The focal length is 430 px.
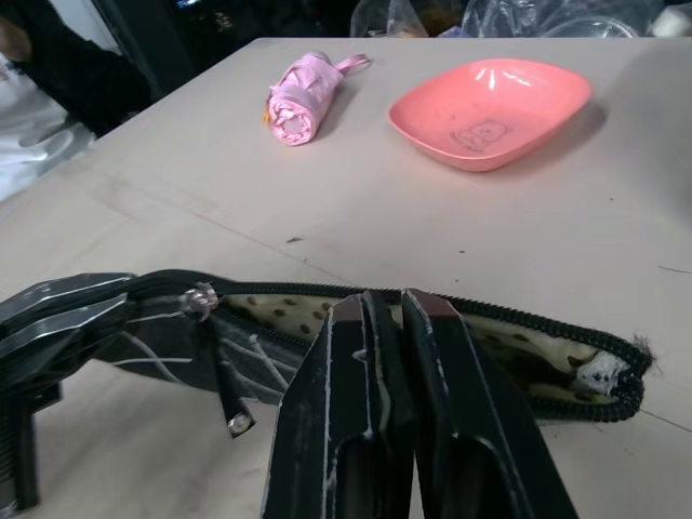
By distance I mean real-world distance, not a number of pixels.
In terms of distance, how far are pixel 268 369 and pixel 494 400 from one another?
8.6cm

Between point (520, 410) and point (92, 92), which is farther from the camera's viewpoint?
point (92, 92)

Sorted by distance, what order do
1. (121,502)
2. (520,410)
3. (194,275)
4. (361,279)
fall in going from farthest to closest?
(361,279), (121,502), (194,275), (520,410)

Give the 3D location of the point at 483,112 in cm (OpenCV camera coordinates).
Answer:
(12.3, -12.6, 36.4)

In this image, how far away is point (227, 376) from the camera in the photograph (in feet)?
0.52

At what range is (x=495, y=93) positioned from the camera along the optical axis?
14.32 inches

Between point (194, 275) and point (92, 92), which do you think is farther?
point (92, 92)

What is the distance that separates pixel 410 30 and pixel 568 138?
0.57 metres

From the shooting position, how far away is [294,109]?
0.41m

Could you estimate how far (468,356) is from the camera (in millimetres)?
66

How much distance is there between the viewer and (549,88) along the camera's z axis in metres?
0.33

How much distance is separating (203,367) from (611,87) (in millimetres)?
396

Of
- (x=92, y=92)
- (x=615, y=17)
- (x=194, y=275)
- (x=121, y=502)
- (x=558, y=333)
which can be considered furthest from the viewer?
(x=92, y=92)

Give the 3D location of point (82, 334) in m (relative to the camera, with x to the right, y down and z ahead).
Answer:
(-0.089, 0.026, 0.146)

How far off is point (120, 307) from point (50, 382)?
45 mm

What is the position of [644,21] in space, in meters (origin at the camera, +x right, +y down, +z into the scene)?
(0.437, -0.343, 0.605)

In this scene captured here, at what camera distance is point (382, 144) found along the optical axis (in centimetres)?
39.4

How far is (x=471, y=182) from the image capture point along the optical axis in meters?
0.33

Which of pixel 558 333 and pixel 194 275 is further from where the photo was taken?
pixel 194 275

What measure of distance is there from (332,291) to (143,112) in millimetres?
673

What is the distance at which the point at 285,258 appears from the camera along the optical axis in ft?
1.04

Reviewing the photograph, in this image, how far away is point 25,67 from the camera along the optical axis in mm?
859

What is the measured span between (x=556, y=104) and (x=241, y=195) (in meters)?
0.27
